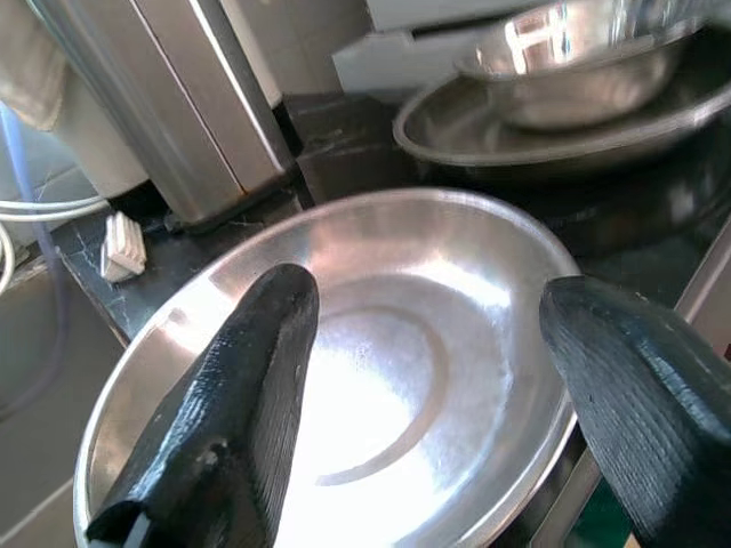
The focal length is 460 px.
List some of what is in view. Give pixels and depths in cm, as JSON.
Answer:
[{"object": "steel bin", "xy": [173, 103], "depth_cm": 32.1}]

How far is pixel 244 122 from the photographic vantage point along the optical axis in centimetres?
34.6

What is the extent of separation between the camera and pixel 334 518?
149 millimetres

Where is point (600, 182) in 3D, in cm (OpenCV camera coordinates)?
(11.6, -4.3, 22.8)

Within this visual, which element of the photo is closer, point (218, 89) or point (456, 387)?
point (456, 387)

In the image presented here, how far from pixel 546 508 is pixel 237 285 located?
0.173 metres

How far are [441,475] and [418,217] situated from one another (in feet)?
0.371

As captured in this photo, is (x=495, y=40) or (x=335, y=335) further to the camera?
(x=495, y=40)

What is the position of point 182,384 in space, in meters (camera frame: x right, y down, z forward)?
(-0.026, 0.016, 0.064)

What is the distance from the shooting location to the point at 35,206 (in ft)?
1.400

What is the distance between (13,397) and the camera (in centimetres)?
45.6

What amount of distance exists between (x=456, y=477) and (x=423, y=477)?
1.1cm

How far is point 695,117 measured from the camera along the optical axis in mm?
192

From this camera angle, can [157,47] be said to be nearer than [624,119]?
No

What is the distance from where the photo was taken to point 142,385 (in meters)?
0.208

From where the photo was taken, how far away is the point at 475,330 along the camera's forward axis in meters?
0.185

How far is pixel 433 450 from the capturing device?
155mm
